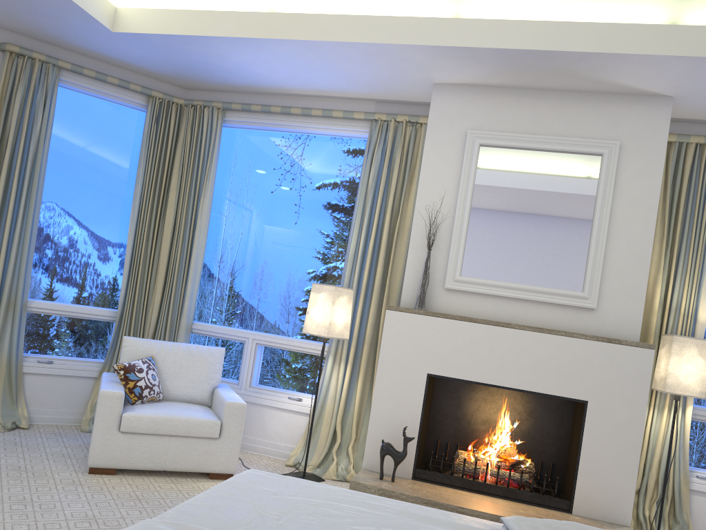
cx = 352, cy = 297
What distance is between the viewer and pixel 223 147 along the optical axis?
14.8 ft

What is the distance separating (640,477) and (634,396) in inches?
26.4

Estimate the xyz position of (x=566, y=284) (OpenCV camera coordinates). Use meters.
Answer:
(1.20, -0.07, 3.43)

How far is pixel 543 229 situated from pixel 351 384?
5.09 feet

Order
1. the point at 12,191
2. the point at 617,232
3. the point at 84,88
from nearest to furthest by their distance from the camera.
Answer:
the point at 617,232 → the point at 12,191 → the point at 84,88

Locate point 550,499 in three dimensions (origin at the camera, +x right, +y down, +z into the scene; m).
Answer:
(1.07, 1.09, 3.31)

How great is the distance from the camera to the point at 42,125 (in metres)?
3.95

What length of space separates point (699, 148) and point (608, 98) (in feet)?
2.22

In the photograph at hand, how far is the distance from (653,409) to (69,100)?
425cm

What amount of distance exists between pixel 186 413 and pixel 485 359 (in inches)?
67.0

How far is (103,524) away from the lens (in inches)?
103

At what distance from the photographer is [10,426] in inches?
153

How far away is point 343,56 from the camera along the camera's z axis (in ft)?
11.5

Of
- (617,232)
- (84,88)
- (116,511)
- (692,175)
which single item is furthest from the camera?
(84,88)

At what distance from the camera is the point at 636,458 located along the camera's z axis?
321 cm

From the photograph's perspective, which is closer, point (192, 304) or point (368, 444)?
point (368, 444)

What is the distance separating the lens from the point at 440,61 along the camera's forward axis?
337cm

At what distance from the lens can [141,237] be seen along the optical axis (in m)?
4.36

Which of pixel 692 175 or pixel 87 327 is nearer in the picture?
pixel 692 175

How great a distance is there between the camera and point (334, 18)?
3327mm

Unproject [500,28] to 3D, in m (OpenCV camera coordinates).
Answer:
(0.75, -1.37, 3.11)

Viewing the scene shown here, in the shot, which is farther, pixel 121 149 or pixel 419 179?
pixel 121 149

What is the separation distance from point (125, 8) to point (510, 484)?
3577 millimetres
